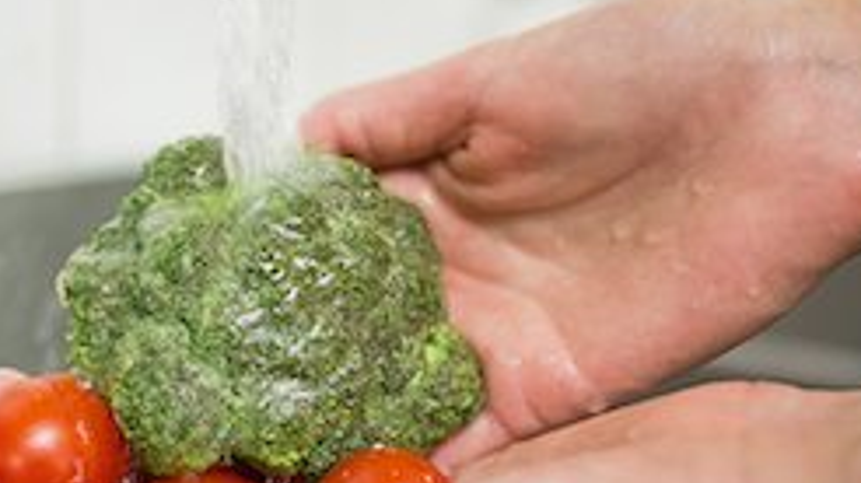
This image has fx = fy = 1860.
Looking through the camera, the broccoli near (x=267, y=316) is about thirty-nine centimetres away.
In this image, the depth of the red cherry tomato near (x=43, y=453) is roughly thirty-six centimetres.
The estimated distance from the red cherry tomato near (x=43, y=453) to point (x=288, y=222) is seven centimetres.
The depth at point (x=197, y=369) is thirty-nine centimetres.
The z-distance from the camera to point (x=288, y=222) is thirty-nine centimetres.
Along the camera's viewing axis, point (x=754, y=166) is forty-two centimetres out.
Measured point to point, point (x=197, y=369) and the broccoli near (x=267, y=316) are two centimetres apart.
